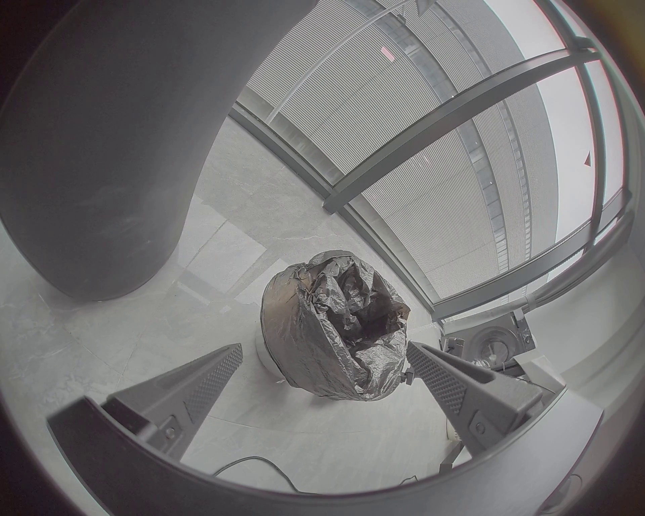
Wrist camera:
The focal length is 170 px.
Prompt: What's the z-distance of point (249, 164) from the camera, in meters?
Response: 0.57 m

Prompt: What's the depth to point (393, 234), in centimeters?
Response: 105 cm

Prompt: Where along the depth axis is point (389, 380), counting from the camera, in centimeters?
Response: 19 cm

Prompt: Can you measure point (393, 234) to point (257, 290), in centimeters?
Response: 92 cm

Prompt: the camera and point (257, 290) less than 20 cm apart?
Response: no

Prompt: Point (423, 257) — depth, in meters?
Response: 1.13 m

